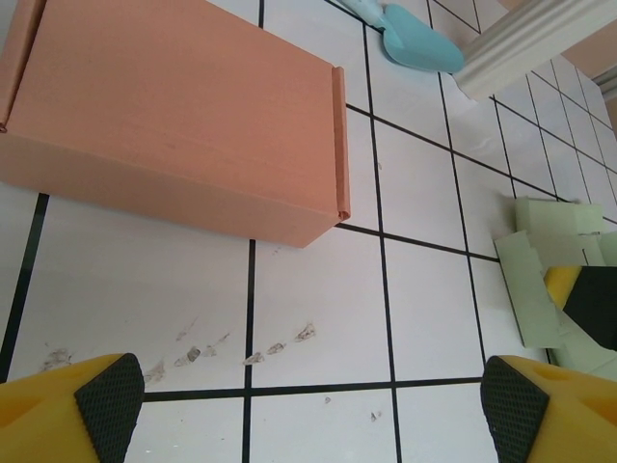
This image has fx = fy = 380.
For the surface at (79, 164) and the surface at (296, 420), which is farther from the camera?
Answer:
The surface at (296, 420)
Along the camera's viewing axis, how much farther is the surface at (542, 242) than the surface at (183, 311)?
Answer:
Approximately 197 mm
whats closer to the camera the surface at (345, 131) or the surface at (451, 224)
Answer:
The surface at (345, 131)
